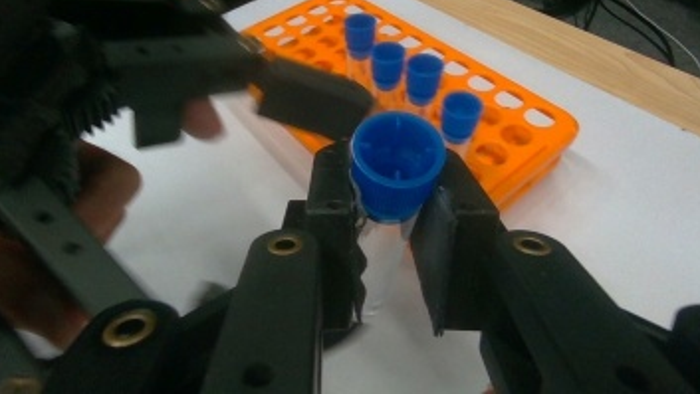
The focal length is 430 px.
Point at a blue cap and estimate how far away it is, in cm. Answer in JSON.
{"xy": [463, 109], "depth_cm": 17.5}
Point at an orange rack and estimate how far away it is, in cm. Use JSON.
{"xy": [526, 131], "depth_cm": 25.6}
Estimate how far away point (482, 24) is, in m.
0.449
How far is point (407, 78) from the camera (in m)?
0.189
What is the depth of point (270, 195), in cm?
29.9
